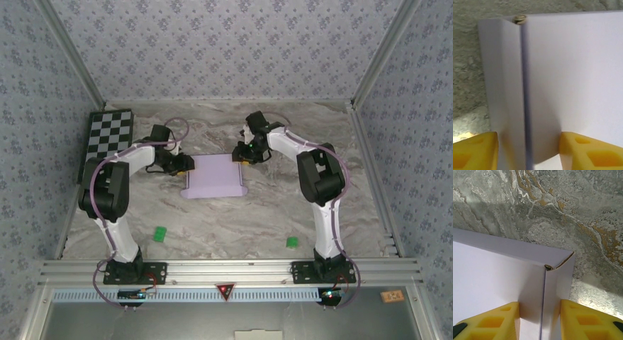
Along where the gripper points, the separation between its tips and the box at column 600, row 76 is 2 centimeters.
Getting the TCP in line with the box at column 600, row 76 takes 4 centimeters right and 3 centimeters up.
